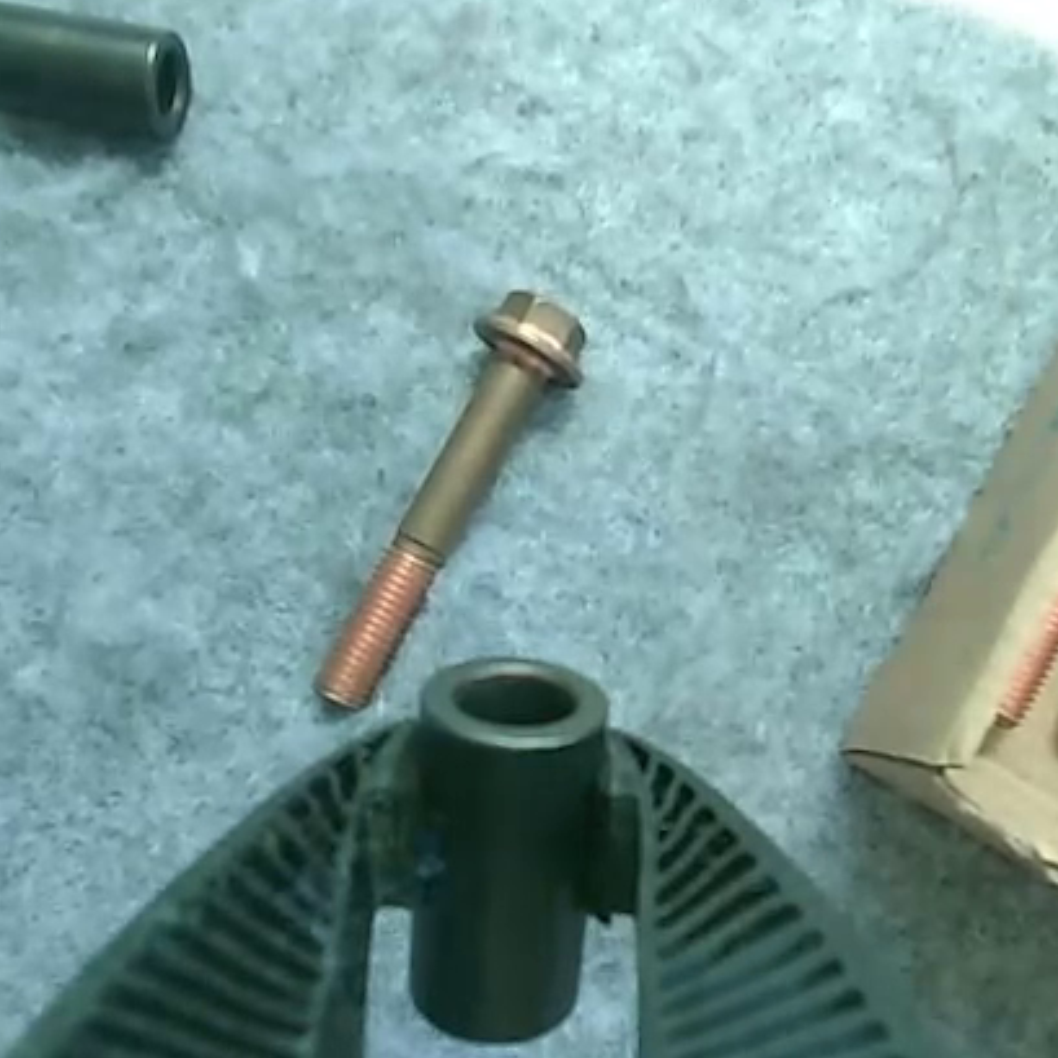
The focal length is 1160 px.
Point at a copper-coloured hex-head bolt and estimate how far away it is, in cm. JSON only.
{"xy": [534, 340], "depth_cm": 19.2}
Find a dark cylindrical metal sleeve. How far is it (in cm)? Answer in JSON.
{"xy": [86, 73], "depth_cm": 19.7}
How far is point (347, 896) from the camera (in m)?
0.097
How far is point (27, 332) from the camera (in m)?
0.205
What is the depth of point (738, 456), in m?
0.205
